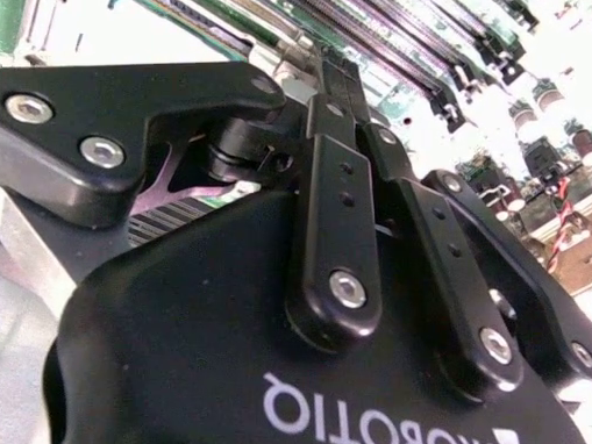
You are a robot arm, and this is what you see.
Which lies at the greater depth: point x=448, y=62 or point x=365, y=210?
point x=448, y=62
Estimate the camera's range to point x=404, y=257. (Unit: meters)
0.086 meters
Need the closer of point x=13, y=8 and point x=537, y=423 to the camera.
point x=537, y=423
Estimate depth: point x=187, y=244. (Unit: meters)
0.064 meters
